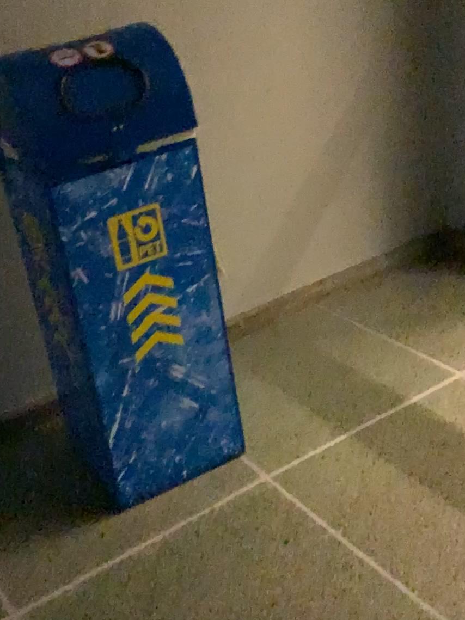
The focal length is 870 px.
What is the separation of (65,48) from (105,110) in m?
0.15

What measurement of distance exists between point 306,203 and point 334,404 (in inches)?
28.7

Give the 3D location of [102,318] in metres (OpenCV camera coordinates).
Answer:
(-0.29, 0.02, 1.94)

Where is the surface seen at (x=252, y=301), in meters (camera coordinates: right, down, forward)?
(0.07, -0.03, 2.87)

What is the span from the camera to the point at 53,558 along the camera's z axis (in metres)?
2.04

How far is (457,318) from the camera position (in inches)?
110

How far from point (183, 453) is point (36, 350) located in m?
0.61

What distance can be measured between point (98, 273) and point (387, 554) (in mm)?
870

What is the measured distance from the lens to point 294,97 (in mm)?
2697

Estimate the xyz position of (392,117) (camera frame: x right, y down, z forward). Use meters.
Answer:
(0.54, -0.65, 2.96)

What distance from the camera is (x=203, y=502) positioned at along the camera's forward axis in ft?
7.06

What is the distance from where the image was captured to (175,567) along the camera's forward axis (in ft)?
6.46

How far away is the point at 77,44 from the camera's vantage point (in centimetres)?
179

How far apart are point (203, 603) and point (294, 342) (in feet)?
3.55

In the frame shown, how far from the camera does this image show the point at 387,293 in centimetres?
301

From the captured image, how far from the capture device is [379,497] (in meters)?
2.09

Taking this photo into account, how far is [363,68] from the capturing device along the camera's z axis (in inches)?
111
